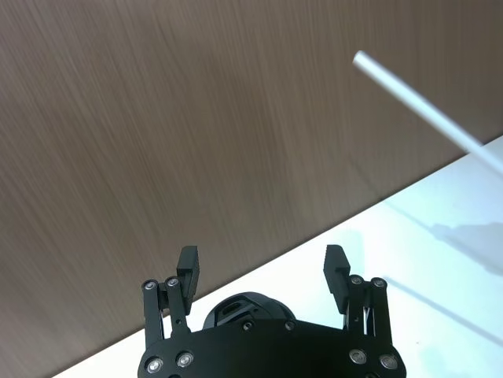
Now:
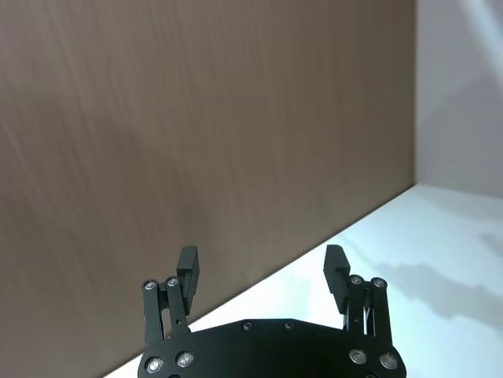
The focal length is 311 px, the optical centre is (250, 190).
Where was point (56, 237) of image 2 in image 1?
[105, 196]
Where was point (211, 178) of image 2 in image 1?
[255, 138]
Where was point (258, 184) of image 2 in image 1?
[305, 145]
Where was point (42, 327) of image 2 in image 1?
[98, 280]
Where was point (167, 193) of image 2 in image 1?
[209, 153]
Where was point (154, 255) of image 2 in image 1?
[198, 216]
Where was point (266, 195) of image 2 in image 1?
[313, 157]
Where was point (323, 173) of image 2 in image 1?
[377, 133]
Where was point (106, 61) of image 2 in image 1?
[143, 13]
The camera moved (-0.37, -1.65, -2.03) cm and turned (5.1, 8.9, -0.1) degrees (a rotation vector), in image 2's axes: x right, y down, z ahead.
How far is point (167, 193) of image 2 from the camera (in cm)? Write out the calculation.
Match in image 1: (209, 153)
Lens distortion: small
Corrected for the turn = (209, 153) rotated by (-5.1, -8.9, 0.1) degrees = (159, 180)
Disparity in y = 180 - 193 = -13 px
Pixels from centre = 180 - 190 = -10 px
Depth = (focal length * move down - pixels from centre * move ahead) / disparity = (311 * (-1.65) - (-10) * (-2.03)) / (-13) = (-513.15 - 20.3) / (-13) = -533.45 / (-13) = 41.0 cm
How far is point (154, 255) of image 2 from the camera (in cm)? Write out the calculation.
Match in image 1: (198, 216)
Lens distortion: small
Corrected for the turn = (198, 216) rotated by (-5.1, -8.9, 0.1) degrees = (146, 246)
Disparity in y = 246 - 255 = -9 px, too small to triangulate
Depth by eye: about 42.7 cm
